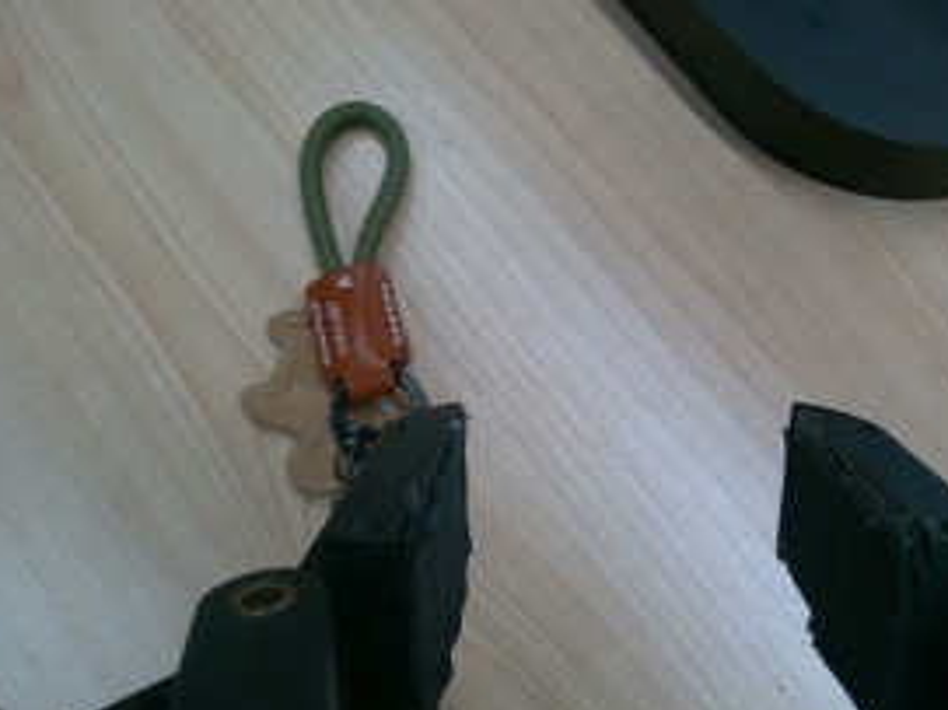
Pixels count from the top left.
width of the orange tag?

That'd be about 2.6 cm.

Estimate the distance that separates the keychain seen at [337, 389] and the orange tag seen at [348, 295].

They're about 2.8 cm apart.

